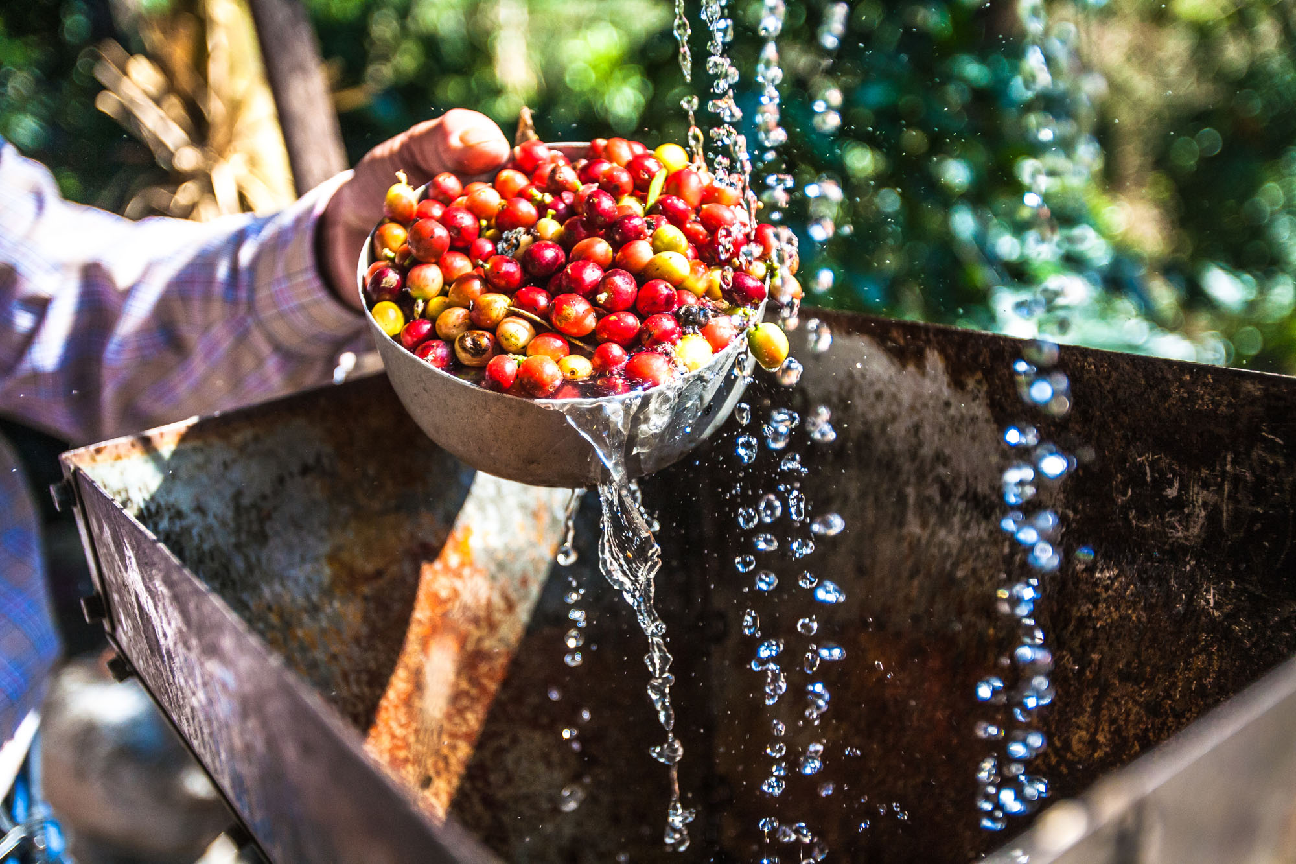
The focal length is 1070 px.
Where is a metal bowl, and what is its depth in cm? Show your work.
Location: (547, 423)
Endpoints: (399, 396), (718, 427)
Size in pixels = √((718 - 399)² + (427 - 396)²) = 321 px
Physical size ≈ 12.3 cm
Distance = focal length × physical size / size in pixels = 1070 × 12.3 / 321 = 41.0 cm
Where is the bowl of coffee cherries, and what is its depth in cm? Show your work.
Location: (575, 305)
Endpoints: (369, 325), (797, 286)
Size in pixels = √((797 - 369)² + (325 - 286)²) = 430 px
Physical size ≈ 17.0 cm
Distance = focal length × physical size / size in pixels = 1070 × 17.0 / 430 = 42.3 cm
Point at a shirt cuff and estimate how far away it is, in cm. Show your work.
Location: (299, 280)
Endpoints: (293, 204), (306, 354)
Size in pixels = √((306 - 293)² + (354 - 204)²) = 151 px
Physical size ≈ 8.1 cm
Distance = focal length × physical size / size in pixels = 1070 × 8.1 / 151 = 57.4 cm
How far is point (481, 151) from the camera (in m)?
0.488
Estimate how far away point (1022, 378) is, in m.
0.467
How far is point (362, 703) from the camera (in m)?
0.542
